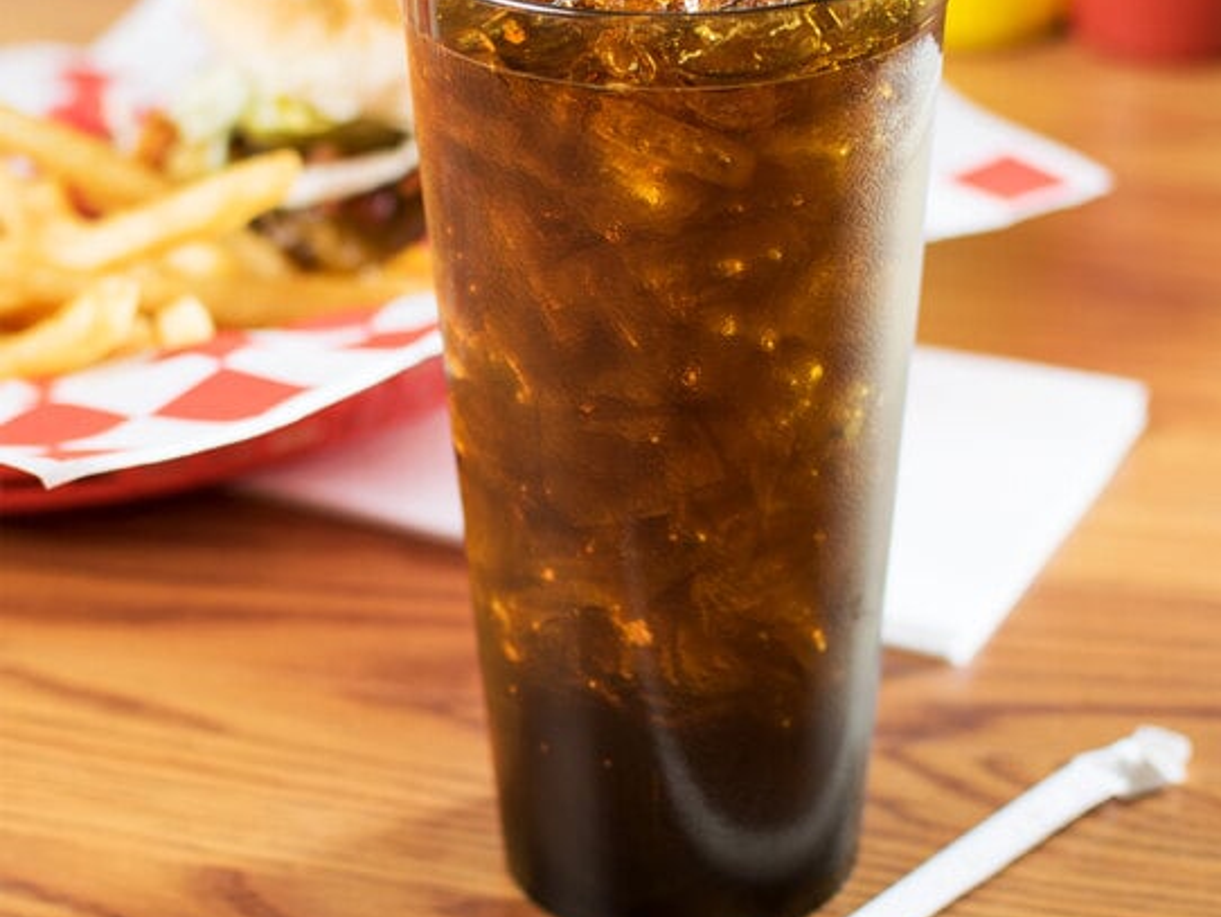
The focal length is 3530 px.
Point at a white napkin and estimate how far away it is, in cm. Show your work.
Position in the image: (947, 496)
Endpoints: (251, 490), (1109, 476)
Size in pixels = sqrt((1109 - 251)**2 + (490 - 476)**2) = 858 px
Physical size ~ 17.0 cm
Distance = focal length * physical size / size in pixels = 3530 * 17.0 / 858 = 69.9 cm
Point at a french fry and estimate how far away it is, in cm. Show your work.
Position in the image: (176, 215)
Endpoints: (1, 257), (298, 170)
Size in pixels = sqrt((298 - 1)**2 + (257 - 170)**2) = 309 px
Physical size ~ 6.2 cm
Distance = focal length * physical size / size in pixels = 3530 * 6.2 / 309 = 70.8 cm
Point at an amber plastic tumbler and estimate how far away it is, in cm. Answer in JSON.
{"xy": [674, 393], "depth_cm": 53.7}
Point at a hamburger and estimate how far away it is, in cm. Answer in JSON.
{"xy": [305, 82], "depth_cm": 82.1}
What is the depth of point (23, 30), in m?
0.944
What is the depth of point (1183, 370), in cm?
74.8
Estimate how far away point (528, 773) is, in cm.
58.3
